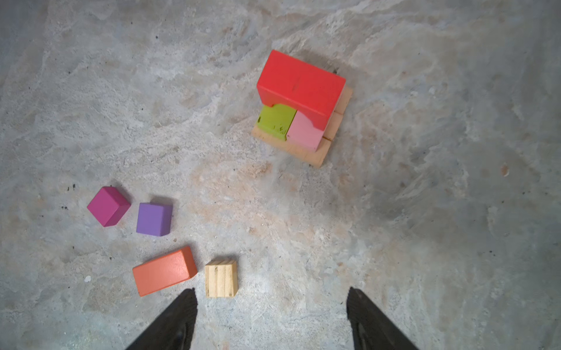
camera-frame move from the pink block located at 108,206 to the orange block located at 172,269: 7.5 cm to the right, 6.0 cm down and 1.0 cm back
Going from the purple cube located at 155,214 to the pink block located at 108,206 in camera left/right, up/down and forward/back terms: 5.5 cm to the left, 0.8 cm up and 0.7 cm forward.
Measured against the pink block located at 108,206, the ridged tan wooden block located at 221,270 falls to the right in the image.
